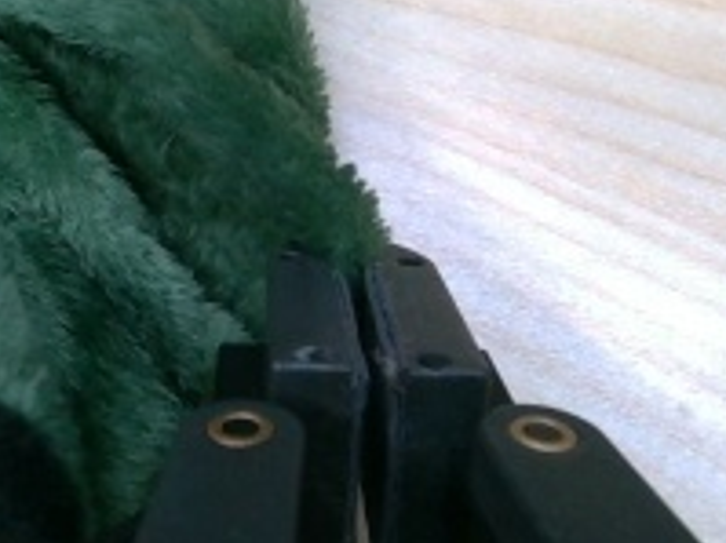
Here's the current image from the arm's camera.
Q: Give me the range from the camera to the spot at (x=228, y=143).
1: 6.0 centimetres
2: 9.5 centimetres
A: 2
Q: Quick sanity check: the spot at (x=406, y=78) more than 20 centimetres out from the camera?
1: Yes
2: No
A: 2
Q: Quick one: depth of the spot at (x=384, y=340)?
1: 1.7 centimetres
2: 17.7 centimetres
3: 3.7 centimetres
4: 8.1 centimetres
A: 4
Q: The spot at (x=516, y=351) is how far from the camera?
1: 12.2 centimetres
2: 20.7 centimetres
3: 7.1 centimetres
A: 1
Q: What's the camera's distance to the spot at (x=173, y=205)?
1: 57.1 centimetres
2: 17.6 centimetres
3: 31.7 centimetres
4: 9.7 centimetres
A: 4
